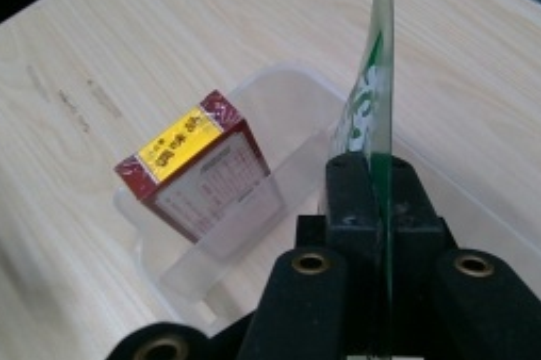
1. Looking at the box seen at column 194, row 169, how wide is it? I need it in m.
Approximately 0.06m.
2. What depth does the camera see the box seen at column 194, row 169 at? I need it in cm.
Somewhere near 21cm.
